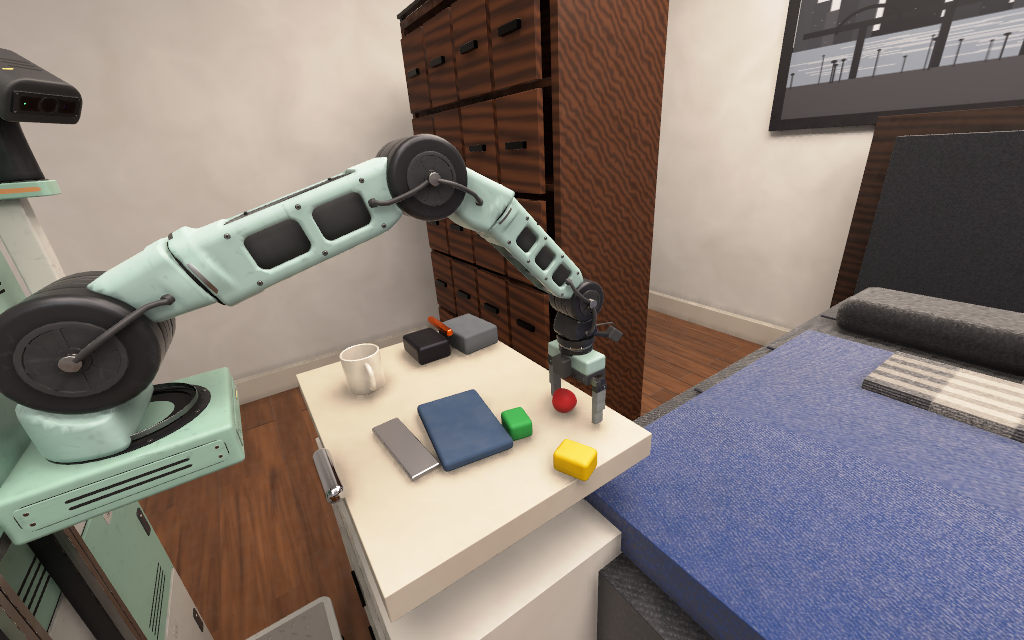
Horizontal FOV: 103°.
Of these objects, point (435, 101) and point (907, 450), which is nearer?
point (907, 450)

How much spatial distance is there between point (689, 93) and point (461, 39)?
5.970 ft

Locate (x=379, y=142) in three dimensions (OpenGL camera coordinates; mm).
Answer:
(-787, 1054, -2443)

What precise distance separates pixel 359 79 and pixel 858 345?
8.566 feet

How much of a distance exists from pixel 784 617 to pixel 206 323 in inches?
103.87

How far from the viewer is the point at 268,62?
6.724 ft

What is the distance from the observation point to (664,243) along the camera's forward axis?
3.12 meters

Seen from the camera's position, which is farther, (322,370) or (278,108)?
(278,108)

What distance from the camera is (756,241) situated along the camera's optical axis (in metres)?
2.56

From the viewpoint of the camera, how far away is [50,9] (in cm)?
162.7

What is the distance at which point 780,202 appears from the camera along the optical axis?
2.39 m

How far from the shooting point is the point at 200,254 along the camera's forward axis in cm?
40.9

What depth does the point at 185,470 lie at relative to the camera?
1.388ft

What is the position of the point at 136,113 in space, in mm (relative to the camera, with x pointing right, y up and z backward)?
(-1681, 925, -1842)

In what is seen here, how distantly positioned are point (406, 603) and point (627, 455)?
0.41 m

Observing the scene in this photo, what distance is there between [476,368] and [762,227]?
2303mm

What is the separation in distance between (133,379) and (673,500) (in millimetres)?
849

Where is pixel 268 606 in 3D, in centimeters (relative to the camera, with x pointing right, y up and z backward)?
(-76.3, -89.8, -129.0)

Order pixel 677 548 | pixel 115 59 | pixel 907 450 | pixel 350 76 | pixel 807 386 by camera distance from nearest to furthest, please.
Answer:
1. pixel 677 548
2. pixel 907 450
3. pixel 807 386
4. pixel 115 59
5. pixel 350 76

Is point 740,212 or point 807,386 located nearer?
point 807,386

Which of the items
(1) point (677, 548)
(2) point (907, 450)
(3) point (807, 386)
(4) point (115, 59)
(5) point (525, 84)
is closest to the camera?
(1) point (677, 548)

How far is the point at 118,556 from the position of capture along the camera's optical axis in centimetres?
67.3

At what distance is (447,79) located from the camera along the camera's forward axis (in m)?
1.65
